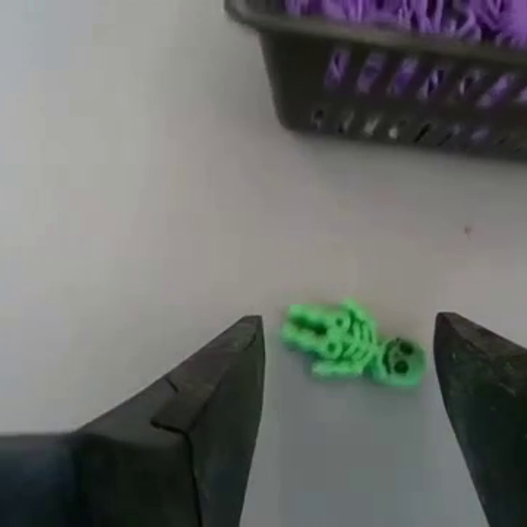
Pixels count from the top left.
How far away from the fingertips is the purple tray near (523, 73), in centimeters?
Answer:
About 7 cm from the purple tray near (523, 73).
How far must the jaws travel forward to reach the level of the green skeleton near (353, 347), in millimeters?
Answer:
7 mm more.
